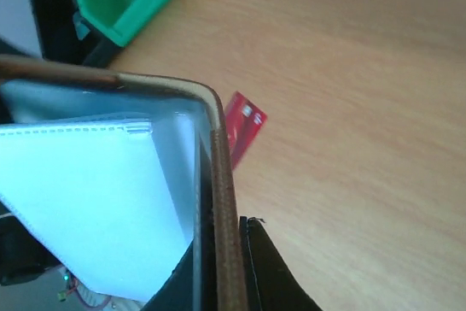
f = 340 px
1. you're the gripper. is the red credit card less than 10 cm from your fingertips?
No
